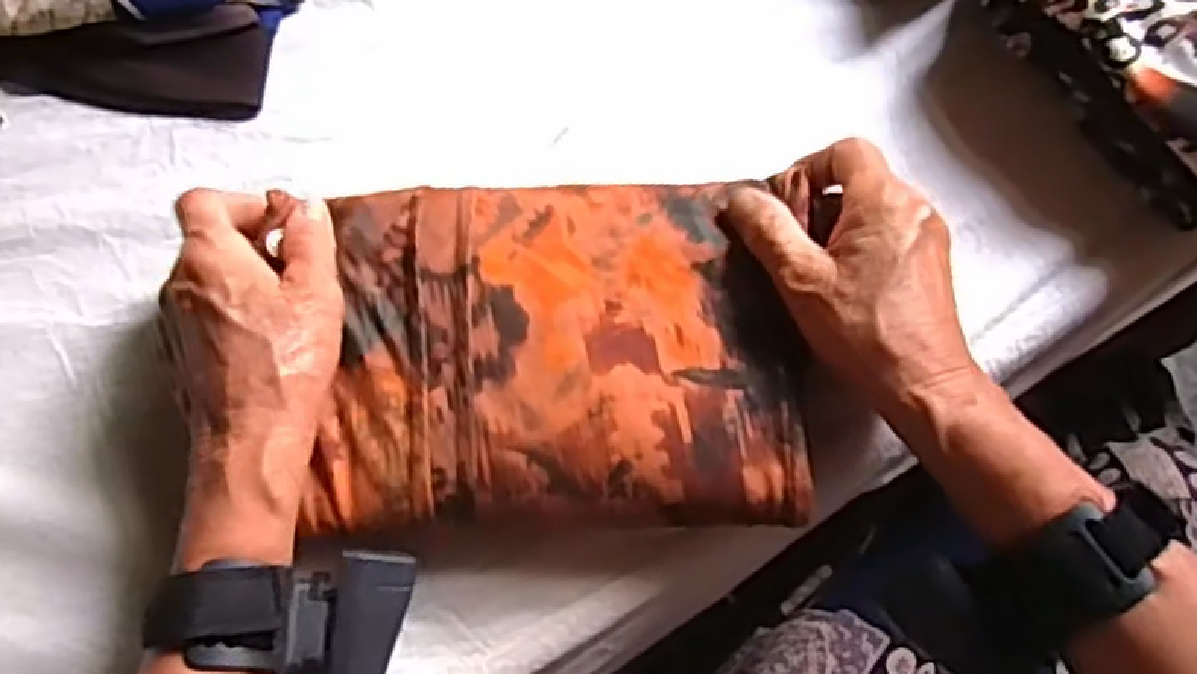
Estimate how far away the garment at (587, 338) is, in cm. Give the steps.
Edges: (339, 359), (807, 359)
Real size ≈ 19.1 cm
Size in the image = 807 - 339 = 468 px
Focal length ≈ 1050 px
Distance = focal length * real size / size in the image = 1050 * 19.1 / 468 = 42.9 cm
